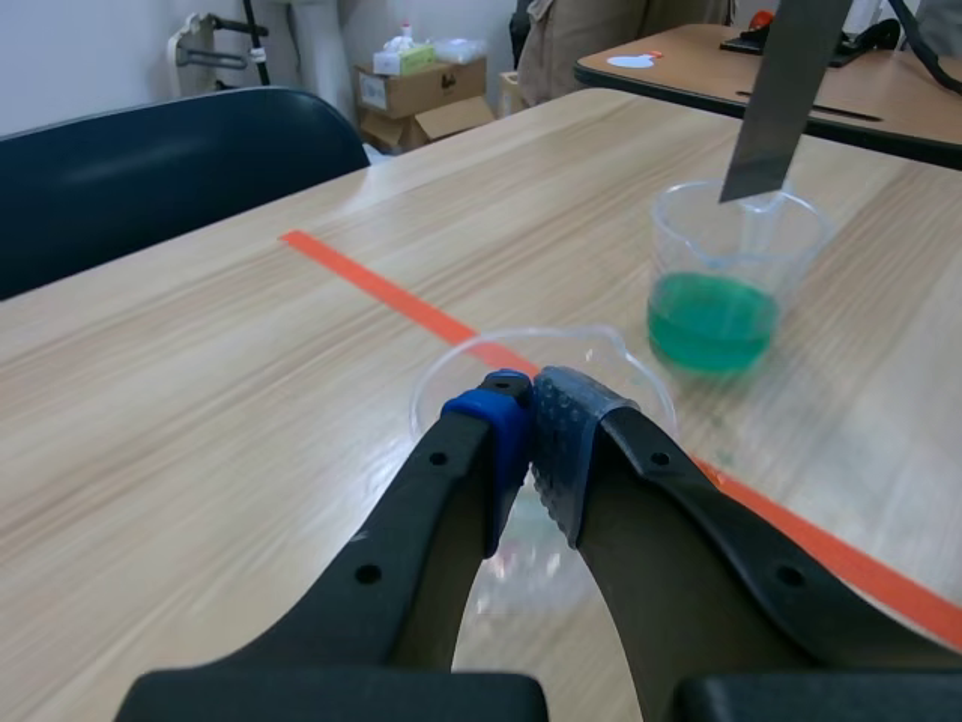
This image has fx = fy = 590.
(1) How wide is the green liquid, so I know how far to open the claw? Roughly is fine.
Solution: 7 centimeters.
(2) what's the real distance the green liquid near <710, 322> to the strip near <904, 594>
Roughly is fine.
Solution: 16 centimeters.
